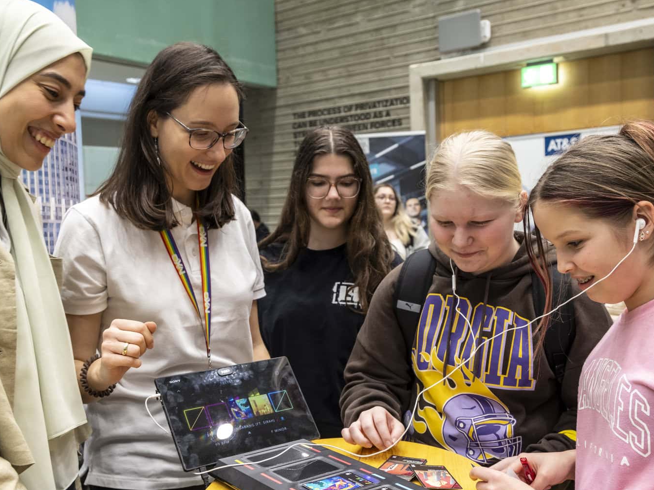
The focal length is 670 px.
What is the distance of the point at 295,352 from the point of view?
2.45m

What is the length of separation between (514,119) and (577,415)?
570cm

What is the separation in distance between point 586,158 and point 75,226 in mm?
1105

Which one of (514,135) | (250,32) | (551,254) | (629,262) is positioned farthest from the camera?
(250,32)

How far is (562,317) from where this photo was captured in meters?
1.51

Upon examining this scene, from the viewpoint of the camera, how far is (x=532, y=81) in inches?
247

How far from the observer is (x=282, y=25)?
314 inches

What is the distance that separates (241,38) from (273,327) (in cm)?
586

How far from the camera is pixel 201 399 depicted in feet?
4.39

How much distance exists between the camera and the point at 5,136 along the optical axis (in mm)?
1199

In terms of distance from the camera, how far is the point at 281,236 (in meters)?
2.67

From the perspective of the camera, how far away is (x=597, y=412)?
1.11m

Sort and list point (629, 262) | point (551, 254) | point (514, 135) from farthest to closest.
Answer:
1. point (514, 135)
2. point (551, 254)
3. point (629, 262)

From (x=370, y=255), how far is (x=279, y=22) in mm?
6197

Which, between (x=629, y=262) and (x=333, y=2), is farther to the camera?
(x=333, y=2)

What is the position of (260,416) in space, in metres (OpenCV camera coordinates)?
(-0.14, 0.36, 1.39)

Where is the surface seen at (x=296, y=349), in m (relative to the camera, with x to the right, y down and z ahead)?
(-0.11, 0.38, 2.45)

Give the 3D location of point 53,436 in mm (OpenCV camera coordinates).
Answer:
(-509, 358, 1225)

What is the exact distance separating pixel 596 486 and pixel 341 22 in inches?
279

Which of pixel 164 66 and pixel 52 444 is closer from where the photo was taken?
pixel 52 444

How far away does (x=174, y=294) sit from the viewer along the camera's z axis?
1.58 meters

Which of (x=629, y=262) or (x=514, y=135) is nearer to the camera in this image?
(x=629, y=262)

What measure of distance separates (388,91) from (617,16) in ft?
7.62
